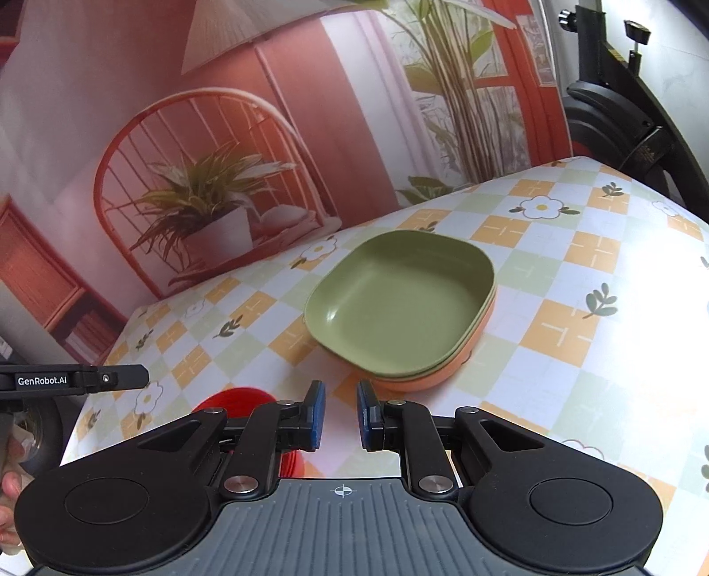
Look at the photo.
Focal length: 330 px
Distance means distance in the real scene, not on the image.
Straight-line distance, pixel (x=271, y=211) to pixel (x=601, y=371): 58.6 centimetres.
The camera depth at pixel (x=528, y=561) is 3.3 centimetres.
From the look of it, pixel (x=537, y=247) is 31.4 centimetres from the camera.
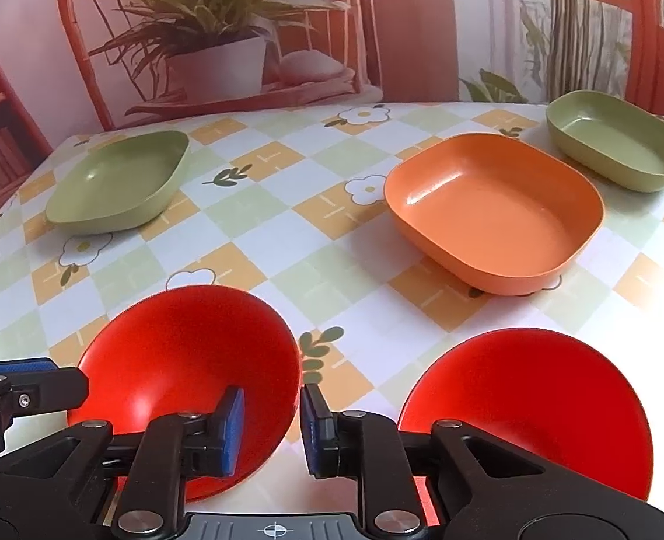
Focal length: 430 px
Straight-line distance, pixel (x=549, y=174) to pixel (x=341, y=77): 38.3 centimetres.
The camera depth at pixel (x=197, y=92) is 61.0 centimetres.
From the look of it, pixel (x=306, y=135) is 44.9 centimetres from the camera.
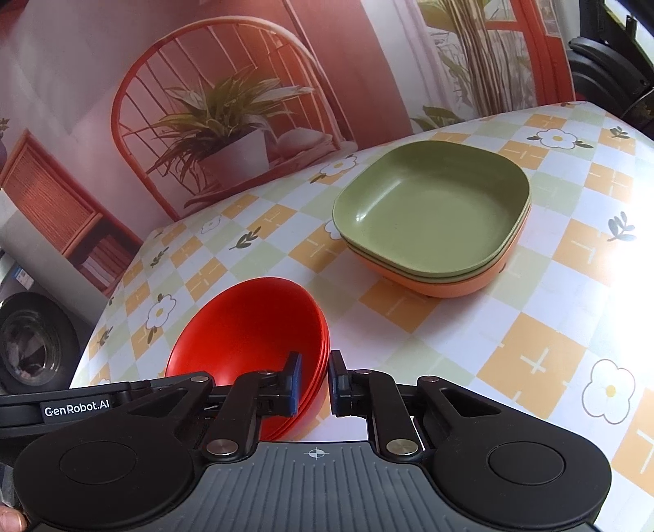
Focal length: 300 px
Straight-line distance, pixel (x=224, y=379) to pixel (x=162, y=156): 55.5 centimetres.
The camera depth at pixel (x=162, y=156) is 54.1 centimetres.
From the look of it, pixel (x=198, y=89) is 44.9 centimetres from the camera.
